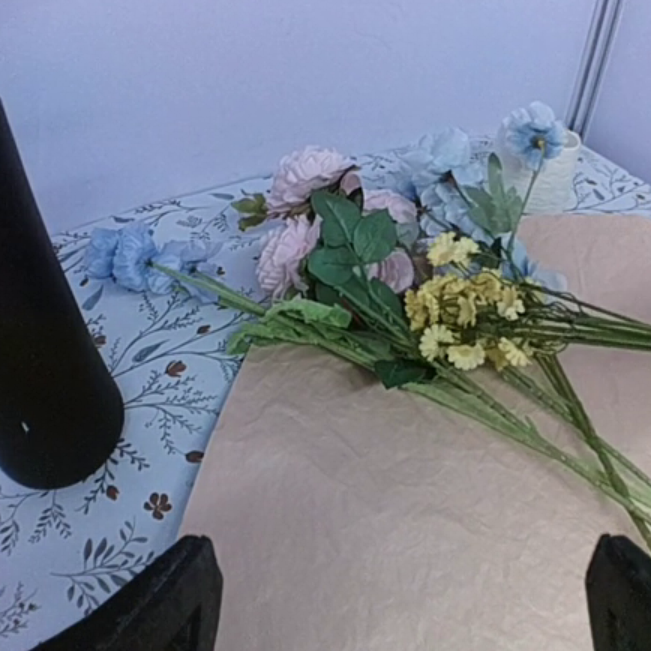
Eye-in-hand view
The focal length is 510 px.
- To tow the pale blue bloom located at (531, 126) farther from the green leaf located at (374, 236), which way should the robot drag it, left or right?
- right
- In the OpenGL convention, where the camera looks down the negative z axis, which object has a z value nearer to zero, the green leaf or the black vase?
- the black vase
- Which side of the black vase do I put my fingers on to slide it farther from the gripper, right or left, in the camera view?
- right
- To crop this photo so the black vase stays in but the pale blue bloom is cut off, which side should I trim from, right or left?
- right
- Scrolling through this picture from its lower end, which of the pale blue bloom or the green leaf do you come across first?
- the green leaf
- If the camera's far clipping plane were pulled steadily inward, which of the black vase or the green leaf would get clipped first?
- the green leaf
